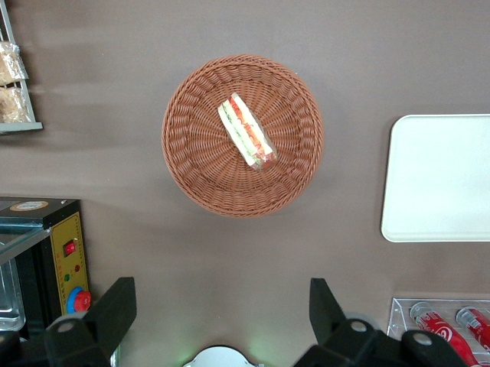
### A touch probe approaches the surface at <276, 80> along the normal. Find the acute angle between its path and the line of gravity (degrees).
64 degrees

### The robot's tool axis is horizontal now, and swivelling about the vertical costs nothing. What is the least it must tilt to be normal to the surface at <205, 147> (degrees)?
89 degrees

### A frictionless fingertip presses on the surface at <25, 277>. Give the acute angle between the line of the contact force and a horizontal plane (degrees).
84 degrees

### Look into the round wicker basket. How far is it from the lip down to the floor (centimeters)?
4.6cm

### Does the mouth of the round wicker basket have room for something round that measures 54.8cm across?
no

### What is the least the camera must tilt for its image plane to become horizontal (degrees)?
14 degrees

